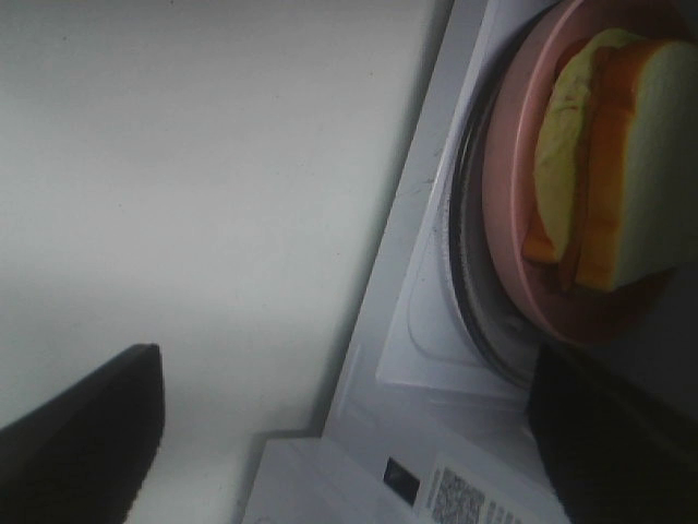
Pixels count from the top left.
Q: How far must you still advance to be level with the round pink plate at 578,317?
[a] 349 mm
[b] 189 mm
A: b
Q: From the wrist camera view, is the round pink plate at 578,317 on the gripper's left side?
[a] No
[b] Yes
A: a
